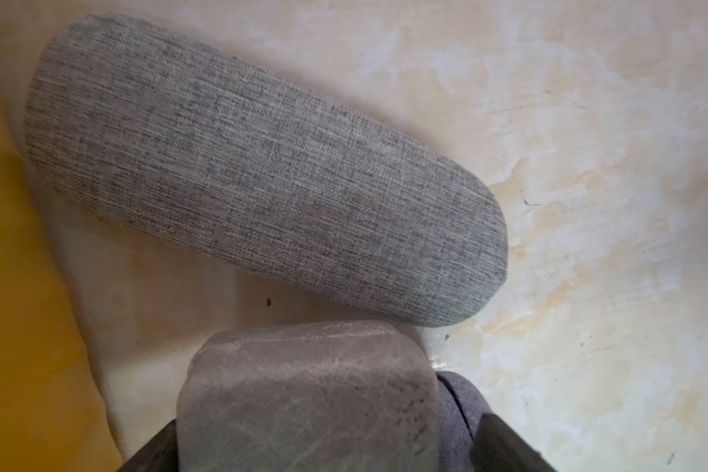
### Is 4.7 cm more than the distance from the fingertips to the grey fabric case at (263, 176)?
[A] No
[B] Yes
[A] No

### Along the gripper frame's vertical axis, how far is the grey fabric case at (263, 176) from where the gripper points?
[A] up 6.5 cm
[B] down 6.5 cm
[A] up 6.5 cm

